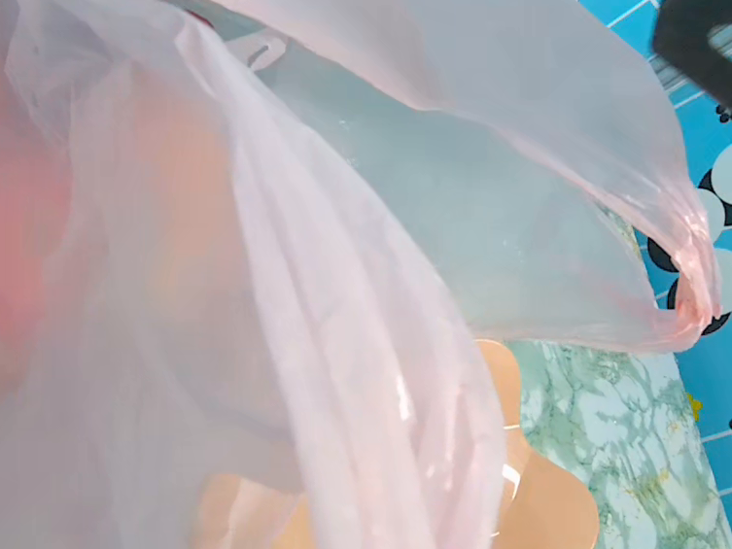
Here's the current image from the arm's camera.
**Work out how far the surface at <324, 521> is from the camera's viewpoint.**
about 8.5 centimeters

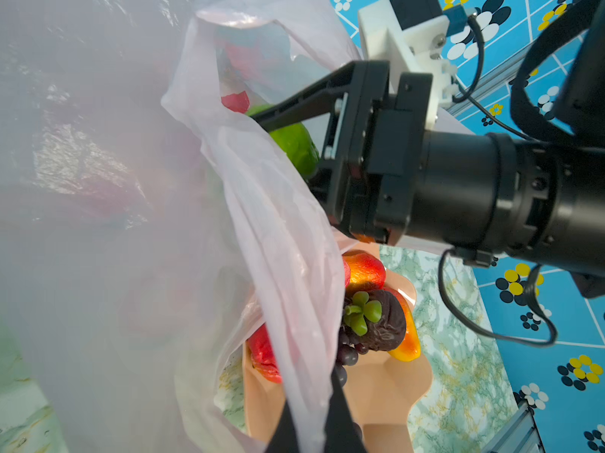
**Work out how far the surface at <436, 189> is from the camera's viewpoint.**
about 10.8 centimeters

